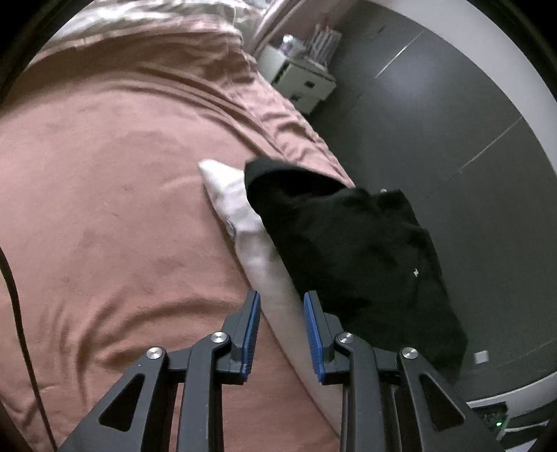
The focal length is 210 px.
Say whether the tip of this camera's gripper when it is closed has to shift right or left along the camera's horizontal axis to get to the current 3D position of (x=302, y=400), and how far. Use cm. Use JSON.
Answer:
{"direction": "right", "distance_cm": 2.2}

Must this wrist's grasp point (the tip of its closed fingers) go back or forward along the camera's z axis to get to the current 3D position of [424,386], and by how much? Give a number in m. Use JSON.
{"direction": "back", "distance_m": 0.080}

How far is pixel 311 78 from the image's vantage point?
0.93 metres

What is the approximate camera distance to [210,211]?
0.698 ft

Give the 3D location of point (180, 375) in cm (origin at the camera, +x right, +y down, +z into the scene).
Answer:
(-3.6, 4.9, 6.1)

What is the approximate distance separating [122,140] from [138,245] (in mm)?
151

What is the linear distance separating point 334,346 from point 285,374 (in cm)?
12.6

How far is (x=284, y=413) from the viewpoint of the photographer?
15.1 centimetres

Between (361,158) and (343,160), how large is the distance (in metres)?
0.13

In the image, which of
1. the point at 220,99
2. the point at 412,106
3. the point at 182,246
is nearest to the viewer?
the point at 182,246

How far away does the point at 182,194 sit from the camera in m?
0.21

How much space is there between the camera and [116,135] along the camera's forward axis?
0.629 feet

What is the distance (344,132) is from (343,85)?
332mm

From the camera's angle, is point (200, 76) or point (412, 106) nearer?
point (200, 76)

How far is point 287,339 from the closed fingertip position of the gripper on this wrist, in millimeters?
66

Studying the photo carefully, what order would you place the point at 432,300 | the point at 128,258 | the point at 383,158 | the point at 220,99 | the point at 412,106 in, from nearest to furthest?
the point at 128,258 < the point at 432,300 < the point at 220,99 < the point at 412,106 < the point at 383,158

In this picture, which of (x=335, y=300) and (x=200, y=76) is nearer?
(x=335, y=300)

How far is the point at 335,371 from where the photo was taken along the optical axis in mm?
65

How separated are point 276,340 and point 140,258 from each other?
0.470 ft

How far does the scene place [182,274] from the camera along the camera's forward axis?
0.17 metres

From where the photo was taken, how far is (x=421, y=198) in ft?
3.10

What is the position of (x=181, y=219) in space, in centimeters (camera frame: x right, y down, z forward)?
(-9.6, -2.0, 19.3)

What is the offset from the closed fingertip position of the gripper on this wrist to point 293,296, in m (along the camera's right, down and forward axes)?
(0.012, 0.010, 0.038)

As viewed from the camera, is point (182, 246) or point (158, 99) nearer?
point (182, 246)

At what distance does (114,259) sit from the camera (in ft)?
0.47

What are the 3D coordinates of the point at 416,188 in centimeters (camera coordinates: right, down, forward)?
(72.1, -27.5, 95.0)

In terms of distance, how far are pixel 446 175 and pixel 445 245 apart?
1.200 feet
